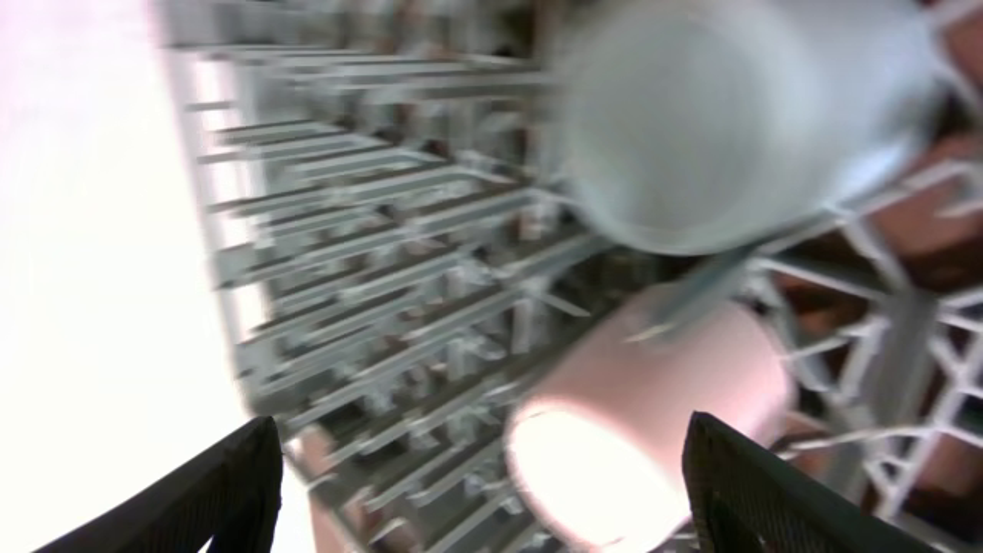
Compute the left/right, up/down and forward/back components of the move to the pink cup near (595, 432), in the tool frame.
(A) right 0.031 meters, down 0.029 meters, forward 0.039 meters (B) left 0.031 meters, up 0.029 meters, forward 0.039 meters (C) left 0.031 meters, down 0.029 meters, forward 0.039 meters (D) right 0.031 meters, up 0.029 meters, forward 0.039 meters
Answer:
A
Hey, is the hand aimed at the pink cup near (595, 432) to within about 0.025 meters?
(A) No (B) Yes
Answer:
A
